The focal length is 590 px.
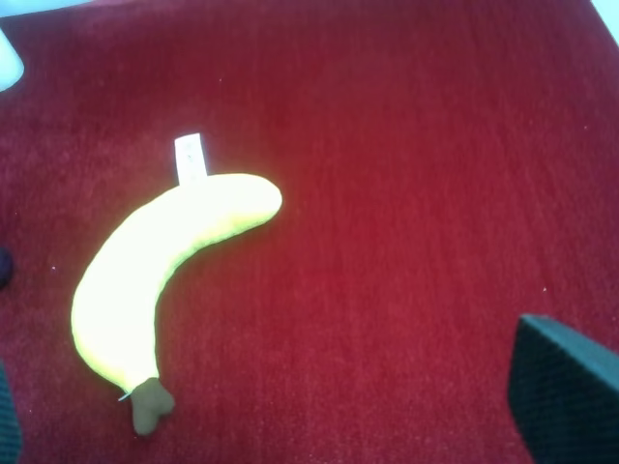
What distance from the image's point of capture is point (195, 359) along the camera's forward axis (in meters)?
0.385

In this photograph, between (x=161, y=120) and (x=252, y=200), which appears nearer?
(x=252, y=200)

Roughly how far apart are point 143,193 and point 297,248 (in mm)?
132

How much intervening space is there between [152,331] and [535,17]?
0.427 m

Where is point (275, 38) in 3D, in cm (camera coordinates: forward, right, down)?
(54.7, -3.7, -18.9)

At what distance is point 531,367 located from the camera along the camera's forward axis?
0.371ft

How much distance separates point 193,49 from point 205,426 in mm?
345

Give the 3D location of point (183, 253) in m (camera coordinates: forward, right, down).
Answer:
(0.412, -0.092, 0.006)

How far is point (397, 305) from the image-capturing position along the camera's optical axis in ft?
1.297

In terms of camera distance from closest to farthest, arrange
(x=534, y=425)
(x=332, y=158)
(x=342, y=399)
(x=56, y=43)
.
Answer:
(x=534, y=425)
(x=342, y=399)
(x=332, y=158)
(x=56, y=43)

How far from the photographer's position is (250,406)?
366 mm

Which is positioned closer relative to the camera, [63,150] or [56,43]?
[63,150]

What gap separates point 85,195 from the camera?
0.463 meters

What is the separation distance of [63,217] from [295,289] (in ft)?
0.624

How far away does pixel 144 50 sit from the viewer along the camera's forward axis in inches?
21.62

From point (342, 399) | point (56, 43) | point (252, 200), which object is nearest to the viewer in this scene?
point (342, 399)

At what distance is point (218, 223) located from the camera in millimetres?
413

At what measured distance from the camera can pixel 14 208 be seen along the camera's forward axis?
0.461m

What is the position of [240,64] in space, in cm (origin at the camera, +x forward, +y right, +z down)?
(53.2, -6.7, -16.1)

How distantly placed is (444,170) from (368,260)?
9.9 cm

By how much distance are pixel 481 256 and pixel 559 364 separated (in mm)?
317

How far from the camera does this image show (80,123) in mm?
505

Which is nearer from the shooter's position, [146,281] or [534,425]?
[534,425]
